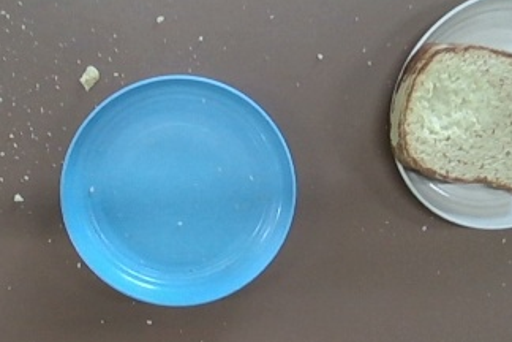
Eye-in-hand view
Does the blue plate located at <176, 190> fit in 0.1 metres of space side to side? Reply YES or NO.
NO
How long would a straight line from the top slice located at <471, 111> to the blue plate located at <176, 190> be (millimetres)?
around 249 millimetres
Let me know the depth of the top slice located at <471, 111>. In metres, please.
around 0.490 metres
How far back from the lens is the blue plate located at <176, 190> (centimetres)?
around 53.3 centimetres
